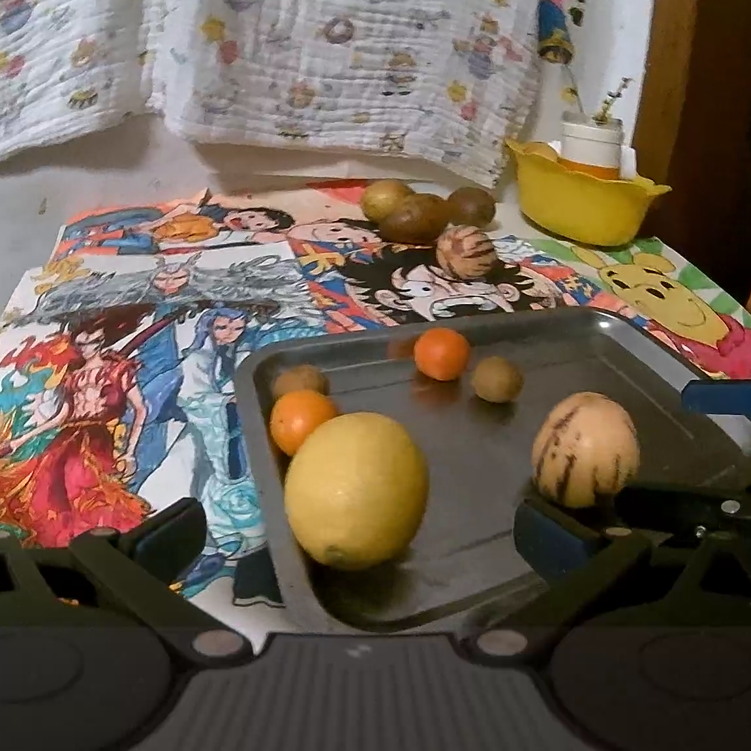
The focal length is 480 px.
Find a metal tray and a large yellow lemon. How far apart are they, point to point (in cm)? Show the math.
Metal tray: pixel (650, 351), depth ~ 32.1 cm
Large yellow lemon: pixel (356, 488), depth ~ 15.8 cm
Gap across the image ~ 23.1 cm
Depth gap = 32.1 - 15.8 = 16.3 cm
Distance = sqrt(gap across the image**2 + depth gap**2) = sqrt(23.1**2 + 16.3**2) = 28.3 cm
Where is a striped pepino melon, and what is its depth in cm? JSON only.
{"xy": [584, 449], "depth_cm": 18.8}
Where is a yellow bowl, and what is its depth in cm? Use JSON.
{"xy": [584, 204], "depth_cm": 49.3}
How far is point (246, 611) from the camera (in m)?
0.160
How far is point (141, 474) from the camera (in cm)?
21.8
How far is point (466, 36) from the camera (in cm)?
46.5
